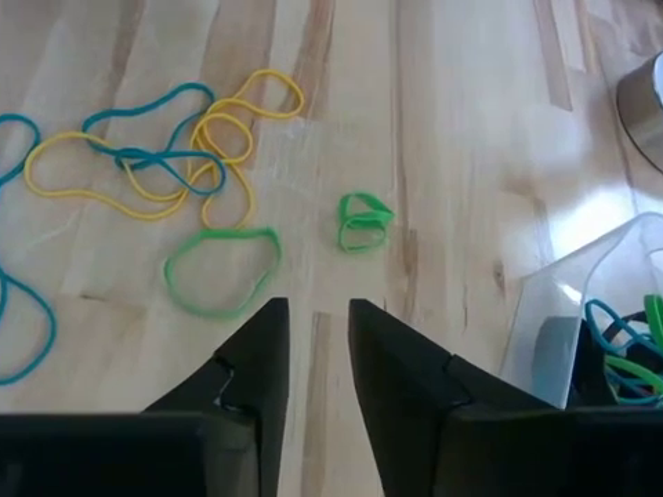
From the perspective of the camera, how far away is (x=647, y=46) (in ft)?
1.591

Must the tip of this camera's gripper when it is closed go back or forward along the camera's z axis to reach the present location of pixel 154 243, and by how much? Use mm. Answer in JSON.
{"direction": "forward", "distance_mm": 123}

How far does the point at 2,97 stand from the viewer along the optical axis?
0.228 metres

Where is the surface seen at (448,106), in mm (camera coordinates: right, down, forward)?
(87, -107, 350)

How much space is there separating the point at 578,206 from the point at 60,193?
35.9 cm

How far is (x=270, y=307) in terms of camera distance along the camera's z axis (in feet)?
0.314

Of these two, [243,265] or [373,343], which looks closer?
[373,343]

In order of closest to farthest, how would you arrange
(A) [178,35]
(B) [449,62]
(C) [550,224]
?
(A) [178,35], (C) [550,224], (B) [449,62]

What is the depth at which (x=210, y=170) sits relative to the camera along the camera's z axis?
0.258m

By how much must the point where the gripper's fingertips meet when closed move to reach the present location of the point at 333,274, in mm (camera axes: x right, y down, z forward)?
(1, -3, 156)

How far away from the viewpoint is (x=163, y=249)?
233mm

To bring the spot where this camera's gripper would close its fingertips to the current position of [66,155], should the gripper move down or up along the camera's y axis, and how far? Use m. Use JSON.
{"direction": "up", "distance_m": 0.069}

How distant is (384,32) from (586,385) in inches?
11.05

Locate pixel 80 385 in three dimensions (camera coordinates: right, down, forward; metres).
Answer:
(-0.116, 0.064, 0.197)

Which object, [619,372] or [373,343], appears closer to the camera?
[373,343]

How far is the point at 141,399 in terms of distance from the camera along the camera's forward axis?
0.205m

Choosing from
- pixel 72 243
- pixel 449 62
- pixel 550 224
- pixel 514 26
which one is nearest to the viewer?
pixel 72 243

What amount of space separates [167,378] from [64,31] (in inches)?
8.51

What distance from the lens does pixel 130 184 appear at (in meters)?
0.238

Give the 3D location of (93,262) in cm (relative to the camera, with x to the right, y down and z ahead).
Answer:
(-12.1, 0.7, 21.8)

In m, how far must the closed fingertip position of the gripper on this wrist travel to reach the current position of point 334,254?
0.161

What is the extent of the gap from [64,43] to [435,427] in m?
0.295

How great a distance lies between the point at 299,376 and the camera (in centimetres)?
23.7

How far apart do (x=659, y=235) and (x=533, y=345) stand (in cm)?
17.4

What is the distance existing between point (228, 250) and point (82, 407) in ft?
0.345

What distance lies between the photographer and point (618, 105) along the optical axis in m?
0.428

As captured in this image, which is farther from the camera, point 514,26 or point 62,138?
point 514,26
